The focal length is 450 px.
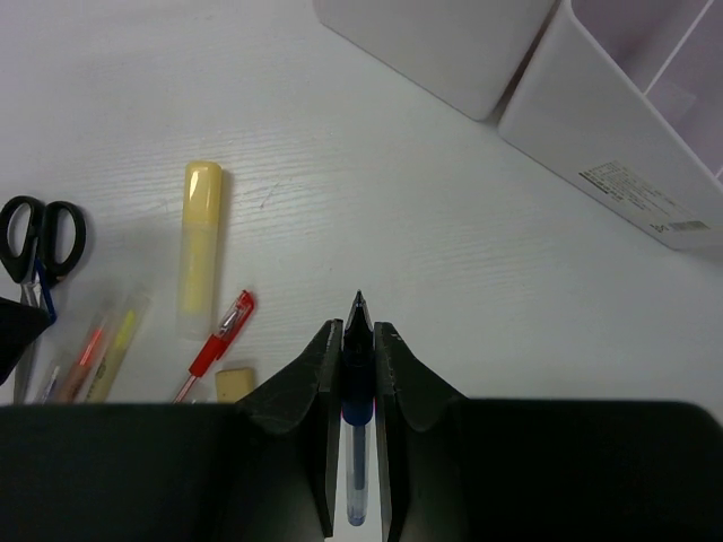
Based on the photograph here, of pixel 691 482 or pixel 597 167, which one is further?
pixel 597 167

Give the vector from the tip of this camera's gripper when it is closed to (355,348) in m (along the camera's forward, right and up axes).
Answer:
(-0.023, -0.001, -0.002)

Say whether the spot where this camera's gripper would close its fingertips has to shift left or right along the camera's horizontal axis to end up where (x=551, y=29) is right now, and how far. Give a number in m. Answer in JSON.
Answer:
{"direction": "right", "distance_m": 0.077}

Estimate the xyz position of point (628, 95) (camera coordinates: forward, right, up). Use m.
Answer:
(0.177, 0.109, 0.070)

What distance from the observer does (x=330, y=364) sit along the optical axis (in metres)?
0.10

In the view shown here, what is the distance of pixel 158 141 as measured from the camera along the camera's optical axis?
311mm

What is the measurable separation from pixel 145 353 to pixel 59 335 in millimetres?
66

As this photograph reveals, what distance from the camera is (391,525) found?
73 millimetres

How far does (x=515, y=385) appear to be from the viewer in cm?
28.2

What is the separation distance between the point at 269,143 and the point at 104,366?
18.7 cm

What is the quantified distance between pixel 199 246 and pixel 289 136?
9.6 centimetres

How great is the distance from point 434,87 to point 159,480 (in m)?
0.29

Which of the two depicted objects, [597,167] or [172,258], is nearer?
[597,167]

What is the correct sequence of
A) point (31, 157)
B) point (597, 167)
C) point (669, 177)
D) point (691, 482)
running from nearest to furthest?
point (691, 482) < point (669, 177) < point (597, 167) < point (31, 157)

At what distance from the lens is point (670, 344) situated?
27.5cm

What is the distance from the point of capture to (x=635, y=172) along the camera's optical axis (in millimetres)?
224

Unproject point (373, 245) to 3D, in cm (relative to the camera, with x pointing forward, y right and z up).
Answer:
(29.5, 1.0, 1.6)

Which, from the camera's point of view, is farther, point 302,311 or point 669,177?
point 302,311

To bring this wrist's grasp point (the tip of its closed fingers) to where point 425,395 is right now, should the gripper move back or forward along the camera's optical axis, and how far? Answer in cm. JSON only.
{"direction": "back", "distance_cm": 6.6}

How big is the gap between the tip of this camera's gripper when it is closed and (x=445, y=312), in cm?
15.1

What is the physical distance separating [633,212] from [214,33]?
30.2cm

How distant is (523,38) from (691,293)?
0.652ft

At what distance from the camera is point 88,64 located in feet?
1.05

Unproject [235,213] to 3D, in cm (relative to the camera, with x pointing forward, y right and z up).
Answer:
(30.3, -8.3, 3.8)

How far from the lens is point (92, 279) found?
0.31 metres

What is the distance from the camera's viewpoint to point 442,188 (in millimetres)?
293

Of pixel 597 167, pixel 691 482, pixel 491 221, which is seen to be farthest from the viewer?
pixel 491 221
